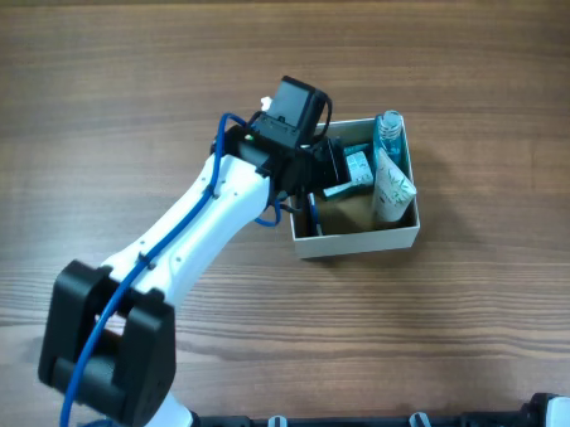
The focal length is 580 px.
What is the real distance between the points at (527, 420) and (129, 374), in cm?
49.4
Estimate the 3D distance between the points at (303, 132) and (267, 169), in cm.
11.0
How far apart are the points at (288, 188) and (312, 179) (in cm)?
12.3
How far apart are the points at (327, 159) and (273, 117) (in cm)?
13.2
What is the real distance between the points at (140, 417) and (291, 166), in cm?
27.9
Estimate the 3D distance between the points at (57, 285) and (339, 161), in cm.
41.5
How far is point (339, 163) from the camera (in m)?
0.763
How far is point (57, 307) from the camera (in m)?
0.437
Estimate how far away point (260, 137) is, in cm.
59.1
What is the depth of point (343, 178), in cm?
76.2
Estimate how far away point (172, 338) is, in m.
0.452
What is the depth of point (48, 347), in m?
0.450
